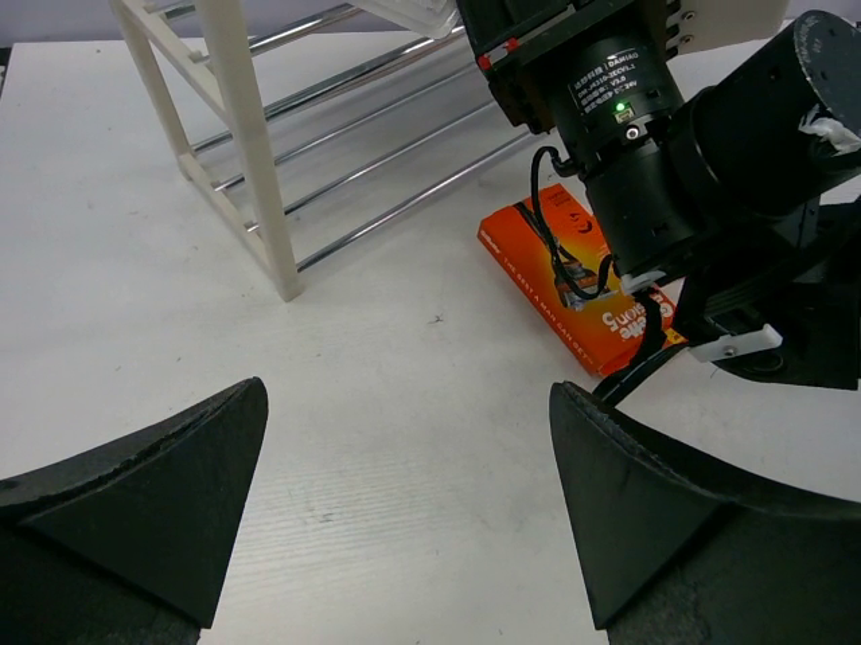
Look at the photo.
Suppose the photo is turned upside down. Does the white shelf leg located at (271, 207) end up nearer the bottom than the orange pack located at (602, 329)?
Yes
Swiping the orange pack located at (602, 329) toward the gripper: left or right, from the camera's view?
Left
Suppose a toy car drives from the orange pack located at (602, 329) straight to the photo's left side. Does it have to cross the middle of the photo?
Yes
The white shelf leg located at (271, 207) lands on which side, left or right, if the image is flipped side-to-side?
Right
